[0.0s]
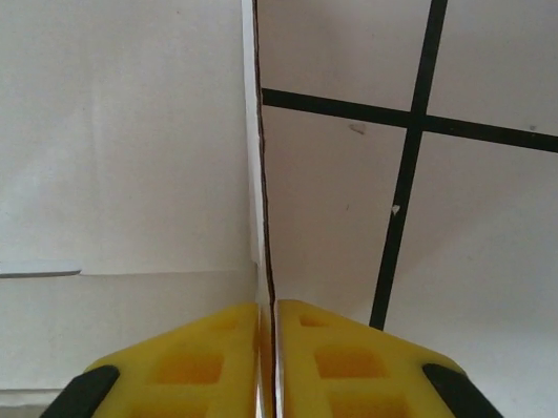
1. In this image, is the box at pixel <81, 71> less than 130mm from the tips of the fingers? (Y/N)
Y
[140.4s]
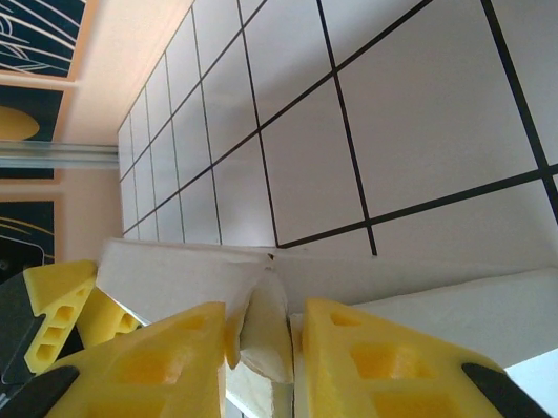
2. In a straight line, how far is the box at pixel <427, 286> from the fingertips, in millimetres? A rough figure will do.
54
